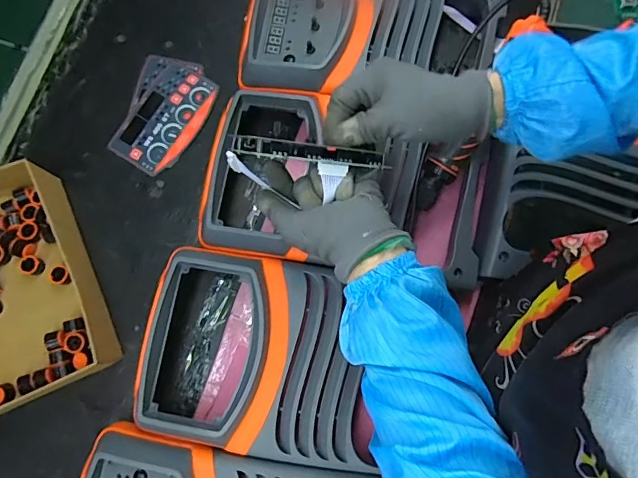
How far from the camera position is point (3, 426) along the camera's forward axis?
51.6cm

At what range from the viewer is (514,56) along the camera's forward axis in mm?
358

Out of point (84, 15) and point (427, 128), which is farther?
point (84, 15)

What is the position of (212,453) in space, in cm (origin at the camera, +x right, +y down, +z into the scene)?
(-10.6, 21.4, 44.2)

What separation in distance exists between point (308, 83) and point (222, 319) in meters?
0.299

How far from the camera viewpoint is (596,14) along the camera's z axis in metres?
0.666

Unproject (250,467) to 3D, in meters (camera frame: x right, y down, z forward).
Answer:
(-0.067, 0.223, 0.433)

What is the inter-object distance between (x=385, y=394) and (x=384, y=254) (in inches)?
4.16

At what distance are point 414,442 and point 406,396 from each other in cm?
3.0

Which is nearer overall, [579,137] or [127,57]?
[579,137]

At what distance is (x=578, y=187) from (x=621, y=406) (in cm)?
37.3

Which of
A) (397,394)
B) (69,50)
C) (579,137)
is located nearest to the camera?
(397,394)

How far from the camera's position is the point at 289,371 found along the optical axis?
46.6cm

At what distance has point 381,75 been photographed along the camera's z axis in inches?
14.87

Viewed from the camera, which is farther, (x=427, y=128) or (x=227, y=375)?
(x=227, y=375)

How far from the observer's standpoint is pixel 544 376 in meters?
0.219

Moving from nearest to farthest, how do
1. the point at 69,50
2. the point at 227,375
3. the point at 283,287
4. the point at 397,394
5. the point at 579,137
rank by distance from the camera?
the point at 397,394
the point at 579,137
the point at 283,287
the point at 227,375
the point at 69,50

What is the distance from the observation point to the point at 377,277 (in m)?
0.345

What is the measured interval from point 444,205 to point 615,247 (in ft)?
1.046

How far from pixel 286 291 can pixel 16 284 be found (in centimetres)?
33.2

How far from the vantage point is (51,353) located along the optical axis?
0.505 meters

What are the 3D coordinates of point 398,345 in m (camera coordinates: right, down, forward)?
(0.056, 0.074, 0.309)

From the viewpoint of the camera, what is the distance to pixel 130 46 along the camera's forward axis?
0.610m
